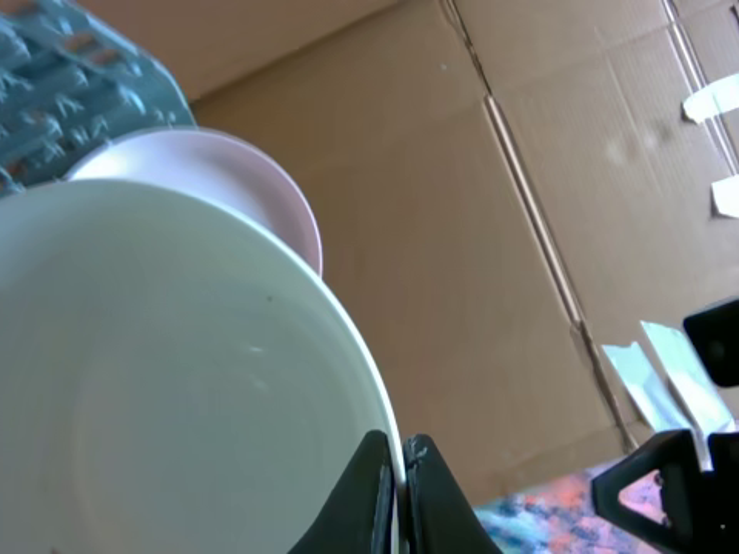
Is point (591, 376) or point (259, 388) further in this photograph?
point (591, 376)

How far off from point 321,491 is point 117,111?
46.5cm

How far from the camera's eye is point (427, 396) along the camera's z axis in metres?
0.791

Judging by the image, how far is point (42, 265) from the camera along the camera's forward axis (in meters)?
0.121

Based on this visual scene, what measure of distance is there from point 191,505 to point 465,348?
68.2 centimetres

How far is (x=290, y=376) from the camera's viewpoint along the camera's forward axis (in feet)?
0.396

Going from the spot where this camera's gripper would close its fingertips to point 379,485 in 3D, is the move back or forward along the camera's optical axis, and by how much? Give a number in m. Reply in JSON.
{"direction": "back", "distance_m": 0.024}

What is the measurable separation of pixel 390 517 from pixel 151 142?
1.155 feet

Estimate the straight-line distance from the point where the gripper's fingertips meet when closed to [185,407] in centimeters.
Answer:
6.3

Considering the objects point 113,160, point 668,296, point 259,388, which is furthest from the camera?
point 668,296

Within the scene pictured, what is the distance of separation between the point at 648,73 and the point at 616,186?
0.593 feet

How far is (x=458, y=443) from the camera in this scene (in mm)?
785

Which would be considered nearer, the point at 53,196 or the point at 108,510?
the point at 53,196

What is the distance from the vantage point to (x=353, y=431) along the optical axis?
11.5 cm

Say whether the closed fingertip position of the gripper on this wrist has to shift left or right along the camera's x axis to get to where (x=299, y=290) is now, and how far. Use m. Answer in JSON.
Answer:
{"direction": "left", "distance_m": 0.020}

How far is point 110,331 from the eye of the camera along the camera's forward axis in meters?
0.132

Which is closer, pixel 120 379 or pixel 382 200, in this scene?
pixel 120 379

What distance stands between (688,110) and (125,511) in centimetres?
86.9

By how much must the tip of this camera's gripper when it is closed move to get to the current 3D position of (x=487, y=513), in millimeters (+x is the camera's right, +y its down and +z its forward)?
(185, 345, 691)

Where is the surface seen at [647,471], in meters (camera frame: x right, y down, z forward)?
(0.135, 0.095, 0.233)

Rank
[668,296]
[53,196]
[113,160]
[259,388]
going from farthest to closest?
[668,296]
[113,160]
[259,388]
[53,196]

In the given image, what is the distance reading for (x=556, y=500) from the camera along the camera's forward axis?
77.0cm

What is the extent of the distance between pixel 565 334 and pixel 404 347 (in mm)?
252

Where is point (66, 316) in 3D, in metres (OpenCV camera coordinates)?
(-0.076, 0.010, 0.130)

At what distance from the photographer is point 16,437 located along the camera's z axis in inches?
5.18

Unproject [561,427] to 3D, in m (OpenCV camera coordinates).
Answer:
(0.299, 0.234, 0.759)

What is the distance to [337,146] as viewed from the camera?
806 millimetres
